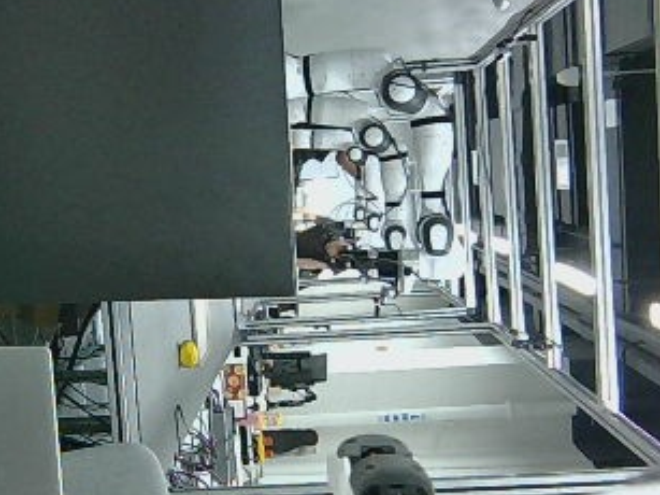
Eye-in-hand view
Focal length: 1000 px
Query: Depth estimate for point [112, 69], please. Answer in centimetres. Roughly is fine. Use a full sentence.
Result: Point [112, 69] appears at a camera distance of 66cm.
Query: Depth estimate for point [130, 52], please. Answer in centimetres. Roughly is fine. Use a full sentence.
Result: Point [130, 52] appears at a camera distance of 65cm.
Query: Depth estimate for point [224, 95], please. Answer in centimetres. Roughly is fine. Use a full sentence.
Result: Point [224, 95] appears at a camera distance of 66cm.
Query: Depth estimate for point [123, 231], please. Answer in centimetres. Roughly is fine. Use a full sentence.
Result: Point [123, 231] appears at a camera distance of 70cm.
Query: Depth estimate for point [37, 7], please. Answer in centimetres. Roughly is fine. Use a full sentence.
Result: Point [37, 7] appears at a camera distance of 64cm.
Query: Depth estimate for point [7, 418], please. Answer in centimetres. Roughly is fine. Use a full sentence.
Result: Point [7, 418] appears at a camera distance of 78cm.
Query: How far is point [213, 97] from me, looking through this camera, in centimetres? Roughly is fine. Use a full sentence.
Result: The depth of point [213, 97] is 66cm.
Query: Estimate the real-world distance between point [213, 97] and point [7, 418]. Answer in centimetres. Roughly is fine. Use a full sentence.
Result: From point [213, 97] to point [7, 418] it is 32cm.
